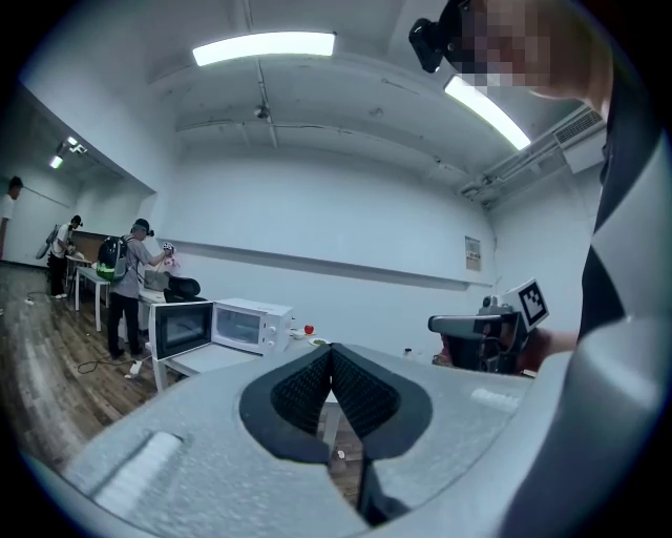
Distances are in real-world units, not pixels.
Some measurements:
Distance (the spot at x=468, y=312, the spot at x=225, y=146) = 4.8 m.
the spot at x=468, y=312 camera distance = 2.2 m.
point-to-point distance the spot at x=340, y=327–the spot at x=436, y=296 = 1.5 m.
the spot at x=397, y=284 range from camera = 2.1 m.
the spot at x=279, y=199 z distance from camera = 1.9 m.
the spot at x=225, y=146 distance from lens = 1.9 m.
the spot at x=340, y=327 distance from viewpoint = 1.9 m.
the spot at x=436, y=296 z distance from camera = 2.1 m.
